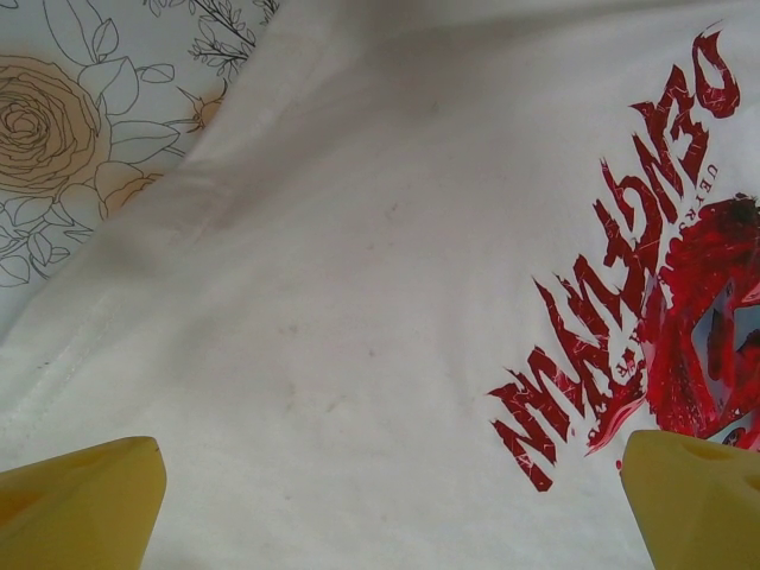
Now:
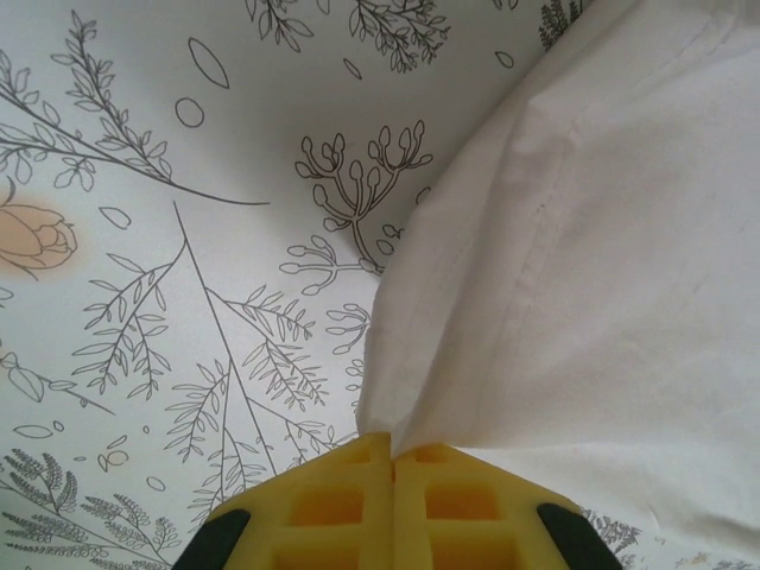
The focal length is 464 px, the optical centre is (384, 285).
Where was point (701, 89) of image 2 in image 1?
[323, 342]
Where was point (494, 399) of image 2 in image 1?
out of view
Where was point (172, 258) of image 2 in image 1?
out of view
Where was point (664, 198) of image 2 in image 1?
[339, 423]
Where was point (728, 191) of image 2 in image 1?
[400, 399]
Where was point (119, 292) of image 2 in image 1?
out of view
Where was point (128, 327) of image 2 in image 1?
out of view
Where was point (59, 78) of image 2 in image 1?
out of view
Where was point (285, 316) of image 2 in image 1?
out of view
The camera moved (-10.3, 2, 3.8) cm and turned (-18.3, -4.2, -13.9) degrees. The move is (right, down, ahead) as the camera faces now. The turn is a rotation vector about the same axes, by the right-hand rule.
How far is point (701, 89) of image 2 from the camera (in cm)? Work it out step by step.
Match in image 1: (323, 342)
Lens distortion: small
Without the rotation = (323, 342) rotated by (18.3, 4.2, 13.9) degrees = (363, 181)
Disparity in x = 363 - 701 = -338 px
Pixels from centre = 363 - 384 = -21 px
Depth = (focal length * move right - pixels from centre * move ahead) / disparity = (464 * (-10.3) - (-21) * 3.8) / (-338) = (-4779.2 - (-79.8)) / (-338) = -4699.4 / (-338) = 13.9 cm
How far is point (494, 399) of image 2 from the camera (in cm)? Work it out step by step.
Match in image 1: out of view, so can't triangulate
Depth ≈ 16.2 cm
